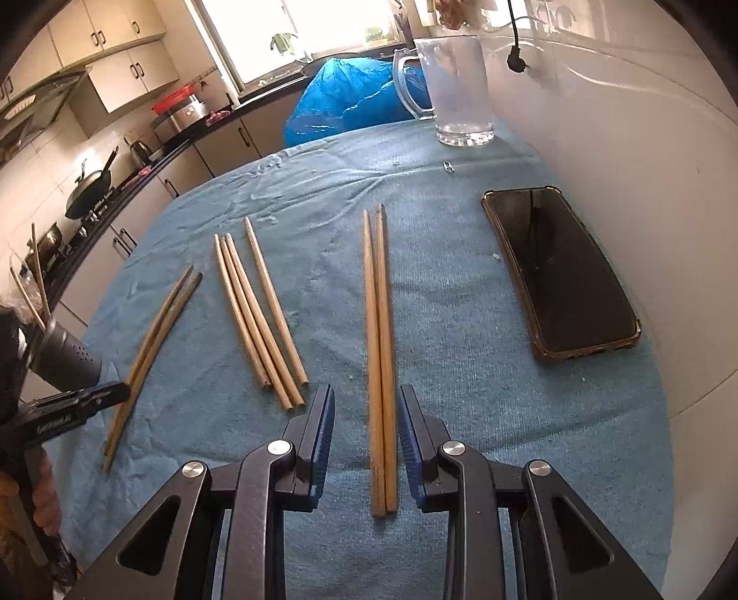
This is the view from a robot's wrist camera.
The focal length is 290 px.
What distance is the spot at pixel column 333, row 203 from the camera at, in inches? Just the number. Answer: 11.4
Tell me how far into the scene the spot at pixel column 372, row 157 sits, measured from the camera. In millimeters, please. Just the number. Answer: 343
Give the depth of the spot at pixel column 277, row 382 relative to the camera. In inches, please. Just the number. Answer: 6.6
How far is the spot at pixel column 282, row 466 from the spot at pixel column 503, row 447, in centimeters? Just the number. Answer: 10.5
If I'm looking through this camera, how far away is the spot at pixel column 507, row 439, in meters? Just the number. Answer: 0.118
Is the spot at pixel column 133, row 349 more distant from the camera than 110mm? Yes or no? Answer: Yes
